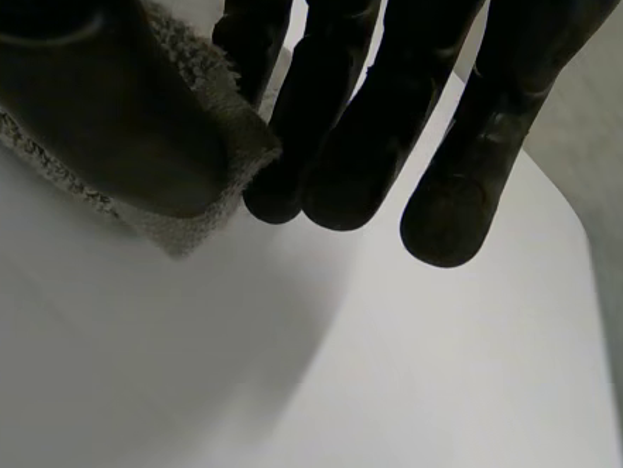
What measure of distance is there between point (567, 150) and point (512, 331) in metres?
0.364

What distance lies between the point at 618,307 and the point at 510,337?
431 mm

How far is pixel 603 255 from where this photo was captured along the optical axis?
0.625 metres

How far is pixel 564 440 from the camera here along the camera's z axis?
0.891 feet

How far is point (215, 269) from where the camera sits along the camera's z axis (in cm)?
16.0

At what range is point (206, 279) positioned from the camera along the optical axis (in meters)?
0.156

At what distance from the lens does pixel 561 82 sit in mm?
570

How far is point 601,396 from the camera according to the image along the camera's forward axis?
13.55 inches

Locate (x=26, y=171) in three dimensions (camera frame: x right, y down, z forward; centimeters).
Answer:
(-6.9, -1.5, 13.0)

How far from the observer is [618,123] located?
570mm

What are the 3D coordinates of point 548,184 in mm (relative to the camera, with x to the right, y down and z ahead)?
(240, -49, 588)

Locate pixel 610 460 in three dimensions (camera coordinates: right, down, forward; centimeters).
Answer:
(15.9, 12.1, 30.2)

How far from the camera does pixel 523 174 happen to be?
1.747ft

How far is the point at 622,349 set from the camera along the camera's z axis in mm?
664

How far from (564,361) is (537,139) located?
12.94 inches
